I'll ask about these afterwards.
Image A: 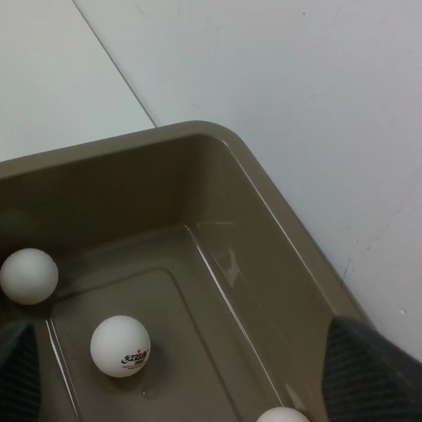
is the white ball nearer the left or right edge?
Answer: left
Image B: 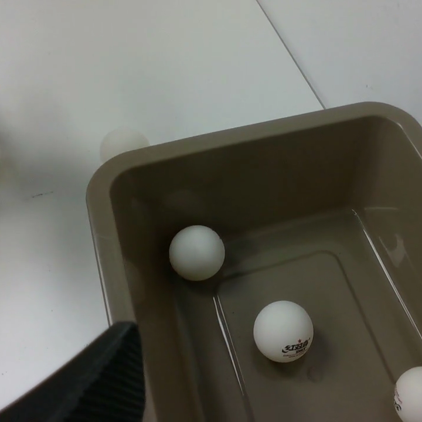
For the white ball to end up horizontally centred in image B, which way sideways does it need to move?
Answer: left
